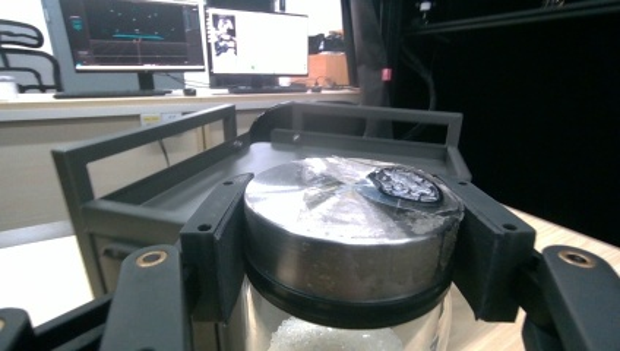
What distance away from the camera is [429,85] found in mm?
1577

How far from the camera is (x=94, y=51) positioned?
156.7cm

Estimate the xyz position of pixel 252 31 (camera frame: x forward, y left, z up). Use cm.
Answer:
(185.3, 33.7, 84.7)

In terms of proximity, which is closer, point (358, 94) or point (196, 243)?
point (196, 243)

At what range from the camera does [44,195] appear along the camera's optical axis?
1.306 metres

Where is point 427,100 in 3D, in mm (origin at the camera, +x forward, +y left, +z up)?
(1610, -599, 386)

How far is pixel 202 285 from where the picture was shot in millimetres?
71

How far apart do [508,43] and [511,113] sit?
0.290 metres

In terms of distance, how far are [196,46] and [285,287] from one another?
1.982 metres

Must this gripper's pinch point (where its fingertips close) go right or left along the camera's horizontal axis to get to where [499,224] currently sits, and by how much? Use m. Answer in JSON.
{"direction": "right", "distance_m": 0.034}

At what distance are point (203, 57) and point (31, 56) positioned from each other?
1.201 m

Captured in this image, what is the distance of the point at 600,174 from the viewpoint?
113.8 centimetres

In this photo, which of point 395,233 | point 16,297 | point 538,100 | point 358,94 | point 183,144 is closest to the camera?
point 395,233

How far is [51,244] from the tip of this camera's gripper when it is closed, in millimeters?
492

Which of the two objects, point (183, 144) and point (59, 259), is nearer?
point (59, 259)

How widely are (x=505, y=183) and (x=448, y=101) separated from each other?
470 mm

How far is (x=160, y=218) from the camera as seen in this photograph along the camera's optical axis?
7.99 inches

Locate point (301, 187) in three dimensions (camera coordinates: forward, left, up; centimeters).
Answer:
(8.6, 0.2, -0.3)

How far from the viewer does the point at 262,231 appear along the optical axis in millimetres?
73

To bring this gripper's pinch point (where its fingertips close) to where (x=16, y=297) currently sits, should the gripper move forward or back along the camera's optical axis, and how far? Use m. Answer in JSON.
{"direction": "forward", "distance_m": 0.218}

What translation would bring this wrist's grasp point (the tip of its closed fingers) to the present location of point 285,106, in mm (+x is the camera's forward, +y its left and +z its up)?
(1000, 93, 253)

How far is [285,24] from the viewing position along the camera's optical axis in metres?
1.913

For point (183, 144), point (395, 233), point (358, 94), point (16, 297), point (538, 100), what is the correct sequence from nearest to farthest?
point (395, 233) → point (16, 297) → point (538, 100) → point (183, 144) → point (358, 94)

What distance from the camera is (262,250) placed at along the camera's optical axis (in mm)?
75

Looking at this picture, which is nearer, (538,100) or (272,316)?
(272,316)

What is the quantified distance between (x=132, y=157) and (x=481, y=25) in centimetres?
157.6
